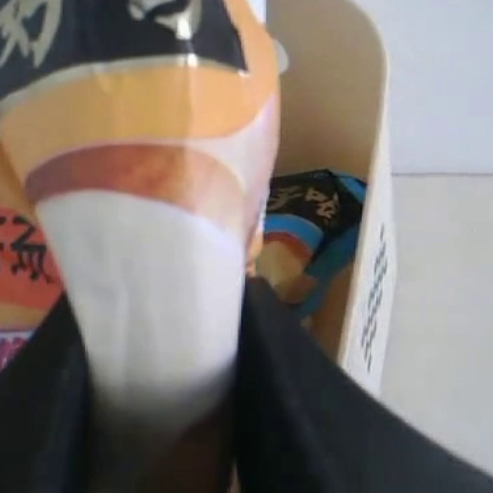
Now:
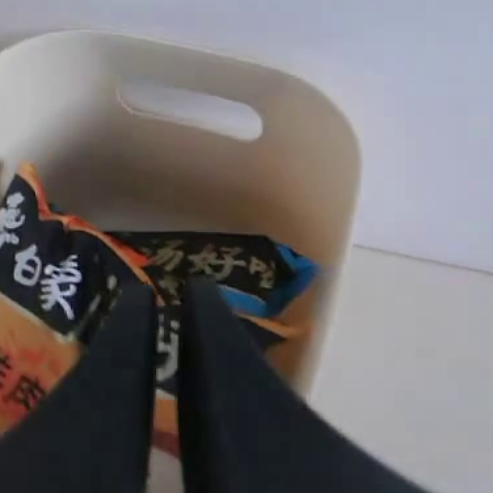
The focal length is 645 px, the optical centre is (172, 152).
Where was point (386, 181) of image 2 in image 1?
[445, 89]
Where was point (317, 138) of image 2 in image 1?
[329, 49]
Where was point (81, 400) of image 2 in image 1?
on the gripper
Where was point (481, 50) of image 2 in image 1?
out of view
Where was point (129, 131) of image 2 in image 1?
hidden
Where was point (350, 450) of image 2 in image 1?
on the gripper
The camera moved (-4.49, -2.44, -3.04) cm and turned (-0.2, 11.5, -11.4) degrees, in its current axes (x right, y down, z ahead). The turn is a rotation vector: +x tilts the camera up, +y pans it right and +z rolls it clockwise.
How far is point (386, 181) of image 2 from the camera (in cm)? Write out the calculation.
In image 1: (445, 89)
Lens distortion: small
Without the rotation = (445, 89) rotated by (0.2, -11.5, 11.4) degrees = (310, 130)
Shift in x = 310 - 386 = -76 px
Pixels from centre = 310 - 172 = 138 px
Depth = (focal length * move right - pixels from centre * move ahead) / shift = (645 * (-4.49) - 138 * (-3.04)) / (-76) = (-2896.05 - (-419.52)) / (-76) = -2476.53 / (-76) = 32.6 cm
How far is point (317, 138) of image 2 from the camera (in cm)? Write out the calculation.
In image 1: (329, 49)
Lens distortion: small
Without the rotation = (329, 49) rotated by (0.2, -11.5, 11.4) degrees = (214, 69)
Shift in x = 214 - 317 = -103 px
Pixels from centre = 214 - 172 = 42 px
Depth = (focal length * move right - pixels from centre * move ahead) / shift = (645 * (-4.49) - 42 * (-3.04)) / (-103) = (-2896.05 - (-127.68)) / (-103) = -2768.37 / (-103) = 26.9 cm
